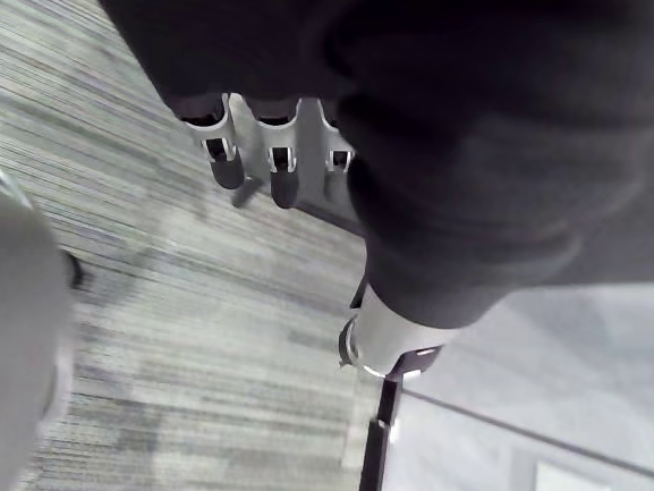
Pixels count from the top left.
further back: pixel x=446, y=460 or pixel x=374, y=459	Pixel x=374, y=459
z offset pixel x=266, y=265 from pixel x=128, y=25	57.3 centimetres
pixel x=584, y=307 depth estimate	48.3 centimetres
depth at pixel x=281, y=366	63.8 centimetres
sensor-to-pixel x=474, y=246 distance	6.4 centimetres
